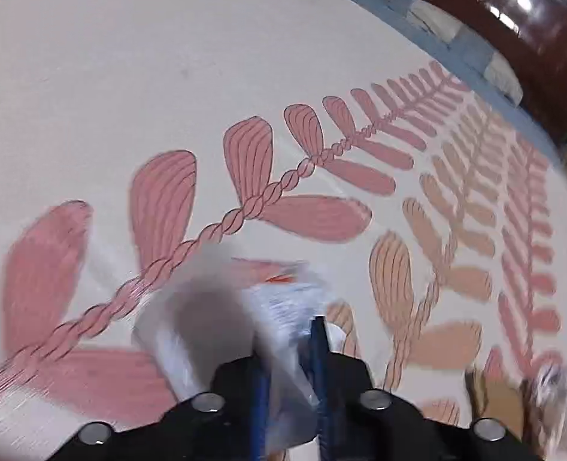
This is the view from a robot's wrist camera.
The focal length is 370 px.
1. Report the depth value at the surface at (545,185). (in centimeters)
59.3 centimeters
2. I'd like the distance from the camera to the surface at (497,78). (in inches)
44.2 inches
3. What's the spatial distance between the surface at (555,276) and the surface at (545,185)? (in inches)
12.1 inches
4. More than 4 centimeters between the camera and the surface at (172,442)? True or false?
true
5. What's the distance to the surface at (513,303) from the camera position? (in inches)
11.4 inches
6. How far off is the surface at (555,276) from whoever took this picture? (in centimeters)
38.0 centimeters
